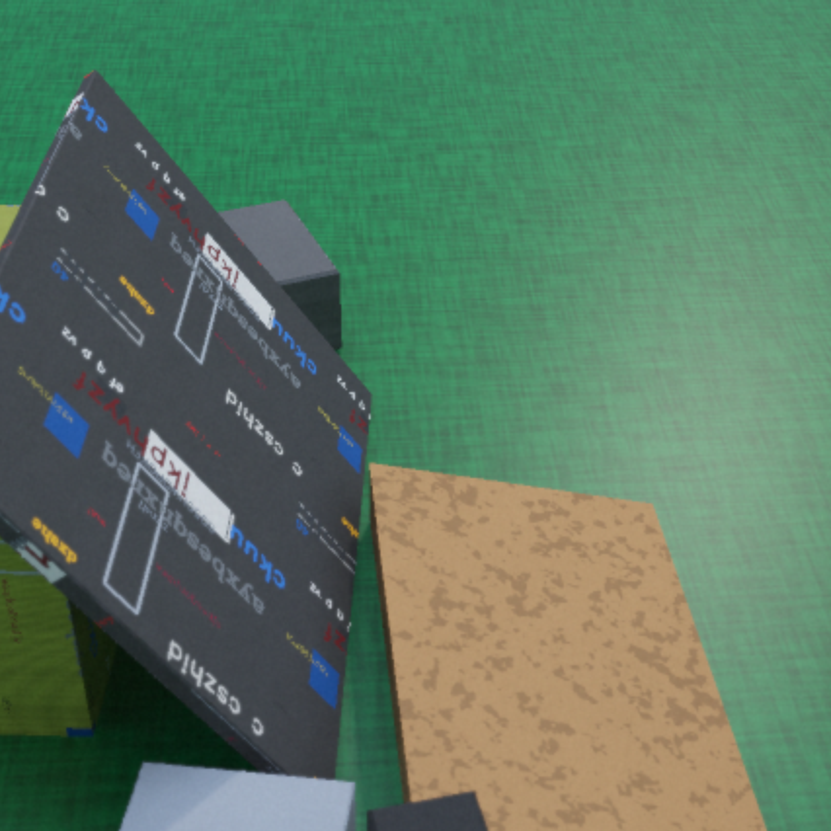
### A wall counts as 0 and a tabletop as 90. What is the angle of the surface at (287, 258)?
90°

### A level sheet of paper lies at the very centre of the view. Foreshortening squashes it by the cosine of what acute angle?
54°

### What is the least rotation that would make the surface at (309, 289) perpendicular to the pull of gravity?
89°

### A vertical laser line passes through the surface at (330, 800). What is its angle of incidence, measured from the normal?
0°

